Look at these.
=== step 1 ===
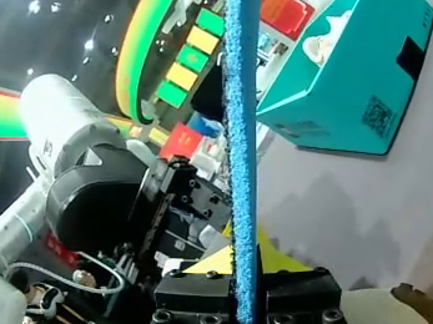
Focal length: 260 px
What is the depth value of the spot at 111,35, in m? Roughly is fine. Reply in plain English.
The picture puts the spot at 111,35 at a depth of 6.9 m.

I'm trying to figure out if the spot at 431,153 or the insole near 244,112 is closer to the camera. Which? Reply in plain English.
Measured from the camera, the closer of the spot at 431,153 and the insole near 244,112 is the insole near 244,112.

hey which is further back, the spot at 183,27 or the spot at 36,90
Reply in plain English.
When the spot at 183,27 and the spot at 36,90 are compared by camera distance, the farther is the spot at 183,27.

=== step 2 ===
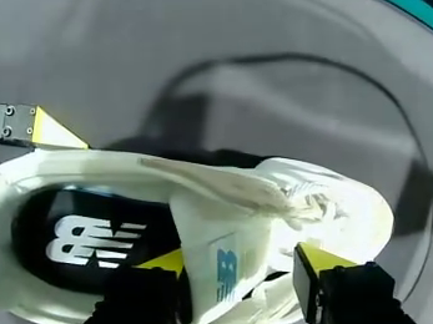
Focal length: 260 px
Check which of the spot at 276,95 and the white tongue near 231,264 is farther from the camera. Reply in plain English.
Between the spot at 276,95 and the white tongue near 231,264, the one lying at greater depth is the spot at 276,95.

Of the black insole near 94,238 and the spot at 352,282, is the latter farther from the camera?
no

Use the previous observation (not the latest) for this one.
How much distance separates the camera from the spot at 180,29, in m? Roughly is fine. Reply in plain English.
The spot at 180,29 sits 7.5 m from the camera.

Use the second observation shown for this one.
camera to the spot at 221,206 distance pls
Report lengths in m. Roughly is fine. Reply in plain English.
Seen from the camera, the spot at 221,206 lies at a depth of 0.1 m.

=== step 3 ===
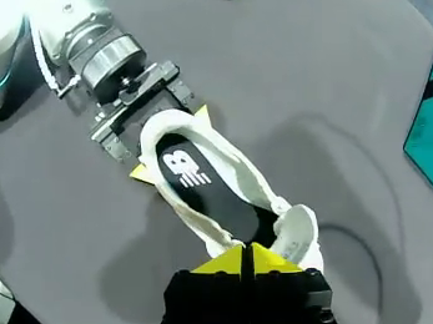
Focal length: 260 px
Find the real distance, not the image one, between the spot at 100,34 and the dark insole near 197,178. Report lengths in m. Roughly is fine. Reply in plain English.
From the spot at 100,34 to the dark insole near 197,178 it is 0.2 m.

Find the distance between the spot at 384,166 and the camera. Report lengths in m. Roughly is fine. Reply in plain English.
The distance between the lens and the spot at 384,166 is 0.4 m.

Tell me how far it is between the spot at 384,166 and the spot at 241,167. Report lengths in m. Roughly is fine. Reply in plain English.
Measured point to point, the spot at 384,166 and the spot at 241,167 are 0.3 m apart.

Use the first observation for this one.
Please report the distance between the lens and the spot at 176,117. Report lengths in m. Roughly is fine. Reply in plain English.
From where the picture was taken, the spot at 176,117 is about 8.1 m away.

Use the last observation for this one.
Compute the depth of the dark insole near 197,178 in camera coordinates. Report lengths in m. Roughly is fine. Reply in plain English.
The distance from the camera to the dark insole near 197,178 is 0.3 m.

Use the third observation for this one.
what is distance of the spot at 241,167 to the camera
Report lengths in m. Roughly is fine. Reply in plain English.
The z-distance from the camera to the spot at 241,167 is 0.3 m.

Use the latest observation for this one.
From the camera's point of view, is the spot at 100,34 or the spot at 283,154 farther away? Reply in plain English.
Of the spot at 283,154 and the spot at 100,34, the one with the larger depth is the spot at 283,154.

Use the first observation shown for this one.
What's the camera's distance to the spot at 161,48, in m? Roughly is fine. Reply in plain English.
Along the camera's viewing axis, the spot at 161,48 is 7.6 m out.

